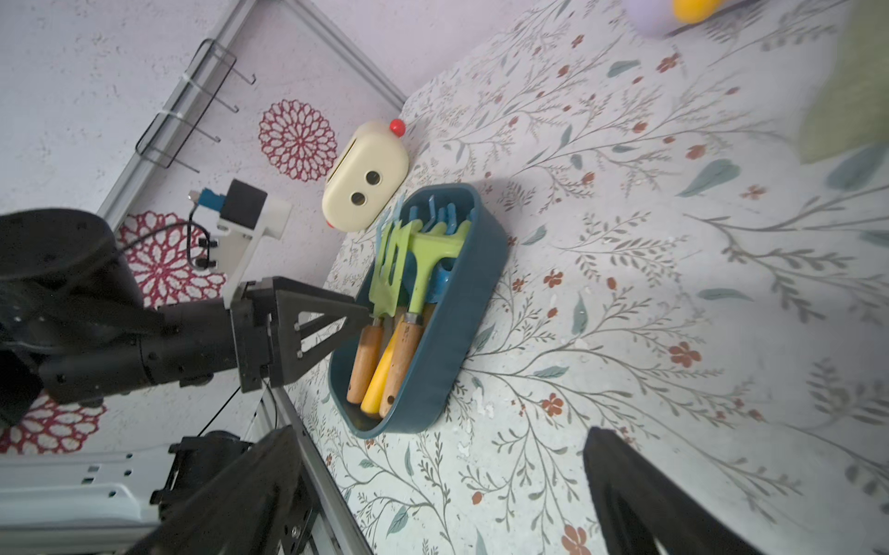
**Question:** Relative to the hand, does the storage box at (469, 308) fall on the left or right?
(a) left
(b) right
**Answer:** (b) right

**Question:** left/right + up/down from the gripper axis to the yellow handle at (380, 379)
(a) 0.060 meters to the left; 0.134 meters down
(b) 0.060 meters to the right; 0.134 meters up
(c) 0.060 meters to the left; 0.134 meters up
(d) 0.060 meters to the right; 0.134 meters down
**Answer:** (a) 0.060 meters to the left; 0.134 meters down

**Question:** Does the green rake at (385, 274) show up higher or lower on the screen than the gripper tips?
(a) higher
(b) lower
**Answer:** (a) higher

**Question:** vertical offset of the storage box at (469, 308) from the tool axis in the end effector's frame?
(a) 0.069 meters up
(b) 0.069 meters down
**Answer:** (b) 0.069 meters down

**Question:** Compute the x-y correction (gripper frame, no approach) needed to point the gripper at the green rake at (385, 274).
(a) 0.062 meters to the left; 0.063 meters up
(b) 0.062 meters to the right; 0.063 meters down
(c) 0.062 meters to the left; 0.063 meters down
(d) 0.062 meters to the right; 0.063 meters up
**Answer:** (c) 0.062 meters to the left; 0.063 meters down

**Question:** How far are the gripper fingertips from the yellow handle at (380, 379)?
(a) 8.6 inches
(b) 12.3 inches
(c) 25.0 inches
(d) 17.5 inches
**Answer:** (a) 8.6 inches

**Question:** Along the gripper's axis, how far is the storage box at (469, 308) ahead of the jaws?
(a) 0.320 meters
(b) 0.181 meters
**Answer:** (b) 0.181 meters

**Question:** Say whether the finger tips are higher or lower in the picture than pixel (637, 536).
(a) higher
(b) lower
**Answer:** (a) higher

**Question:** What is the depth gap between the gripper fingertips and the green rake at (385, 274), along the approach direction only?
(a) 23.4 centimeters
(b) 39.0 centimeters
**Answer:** (a) 23.4 centimeters

